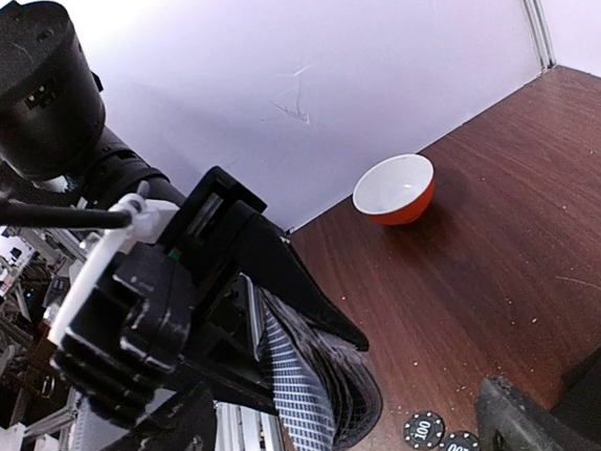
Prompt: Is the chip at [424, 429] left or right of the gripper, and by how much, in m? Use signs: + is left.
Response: -0.075

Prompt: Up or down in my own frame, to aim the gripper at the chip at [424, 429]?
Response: down

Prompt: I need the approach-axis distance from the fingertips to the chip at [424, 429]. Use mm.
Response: 113

